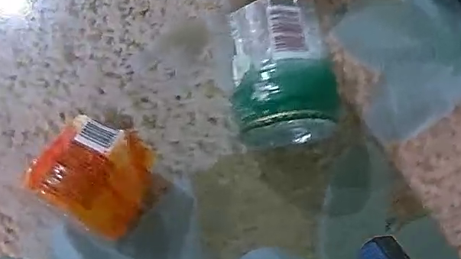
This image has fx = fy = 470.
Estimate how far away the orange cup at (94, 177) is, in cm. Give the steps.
Real size ≈ 5.6 cm
Endpoints: (69, 216), (126, 130)
Apparent size = √((126 − 69)² + (216 − 130)²) = 103 px
Distance from the camera = focal length × real size ÷ apparent size = 470 × 5.6 ÷ 103 = 25.6 cm
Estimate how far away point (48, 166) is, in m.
0.248
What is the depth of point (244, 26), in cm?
27.0
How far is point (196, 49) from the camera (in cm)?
32.6
